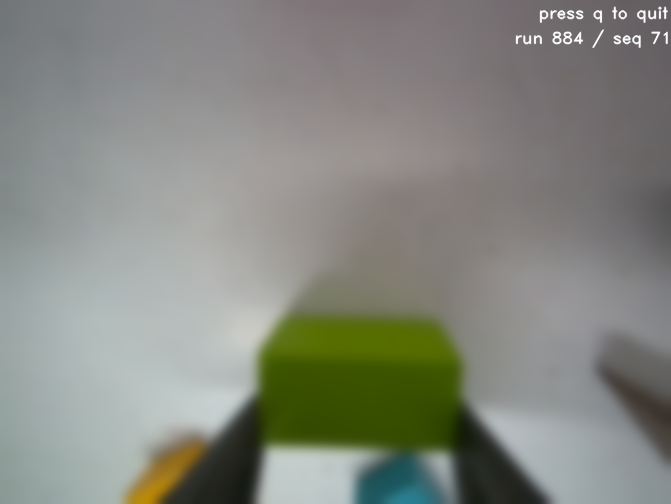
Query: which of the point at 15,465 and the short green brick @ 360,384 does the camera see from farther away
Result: the point at 15,465
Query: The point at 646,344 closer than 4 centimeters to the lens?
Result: no
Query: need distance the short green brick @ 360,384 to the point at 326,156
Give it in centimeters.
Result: approx. 7.1 centimeters
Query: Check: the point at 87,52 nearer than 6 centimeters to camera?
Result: no
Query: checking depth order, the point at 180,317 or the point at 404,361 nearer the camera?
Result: the point at 404,361
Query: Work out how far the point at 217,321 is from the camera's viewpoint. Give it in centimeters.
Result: approx. 11.6 centimeters
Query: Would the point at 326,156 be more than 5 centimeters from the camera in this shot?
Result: yes
